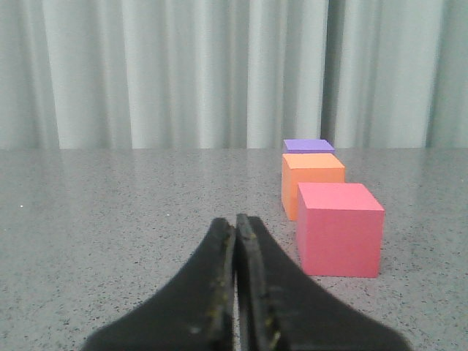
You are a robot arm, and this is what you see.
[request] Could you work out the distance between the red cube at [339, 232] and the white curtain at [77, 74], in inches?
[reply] 23.8
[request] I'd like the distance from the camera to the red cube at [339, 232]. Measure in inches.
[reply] 11.3
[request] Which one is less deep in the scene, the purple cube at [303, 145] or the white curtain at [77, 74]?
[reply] purple cube
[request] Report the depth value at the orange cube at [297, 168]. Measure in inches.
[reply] 15.1
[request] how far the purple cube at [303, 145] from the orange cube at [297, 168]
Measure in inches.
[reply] 4.6
